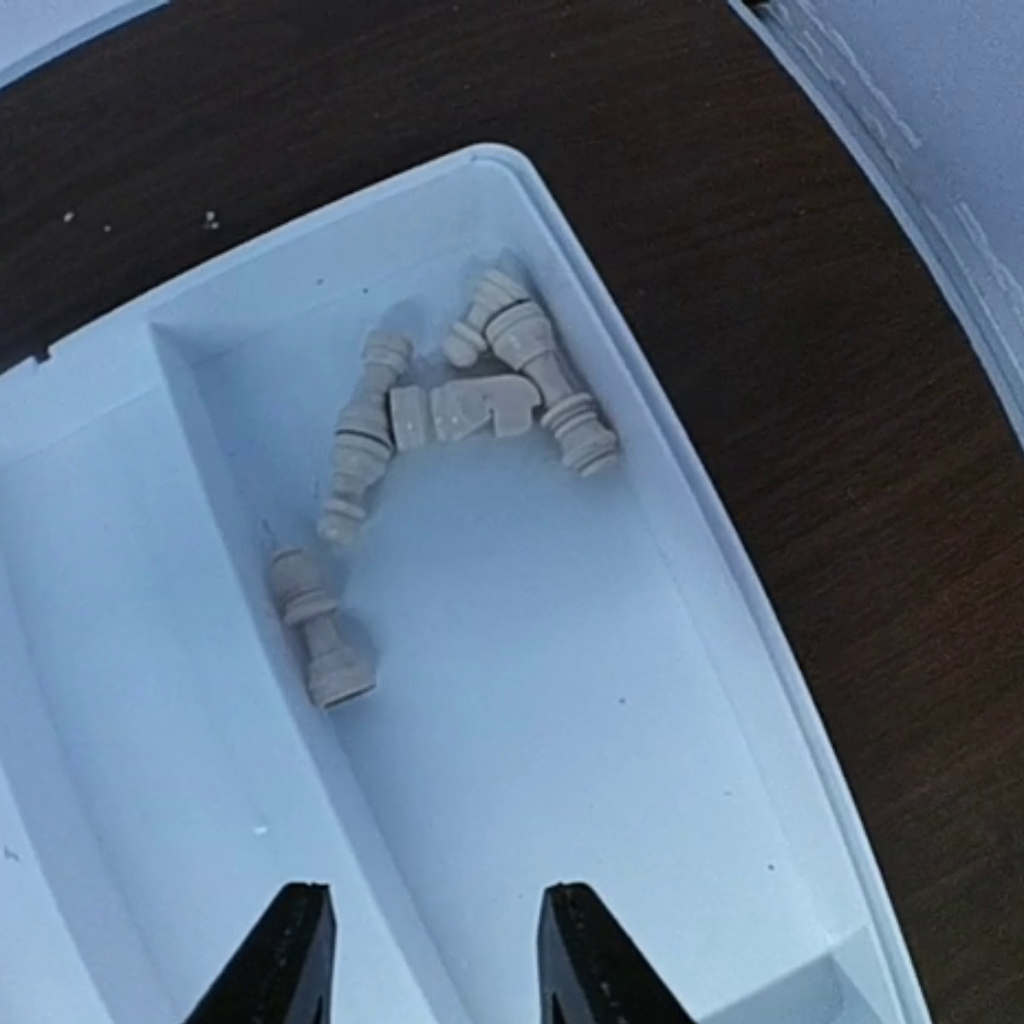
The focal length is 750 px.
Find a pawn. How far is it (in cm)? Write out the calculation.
Pixel: (335, 672)
Endpoints: (291, 549), (347, 700)
Apparent size = √((347 - 291)² + (700 - 549)²) = 161 px
Physical size ≈ 4.1 cm
Distance = focal length · physical size / apparent size = 750 · 4.1 / 161 = 19.1 cm
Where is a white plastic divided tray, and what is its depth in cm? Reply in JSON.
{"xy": [67, 765], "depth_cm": 19.3}
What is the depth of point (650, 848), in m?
0.18
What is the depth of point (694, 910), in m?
0.17
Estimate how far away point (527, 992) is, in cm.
17.2
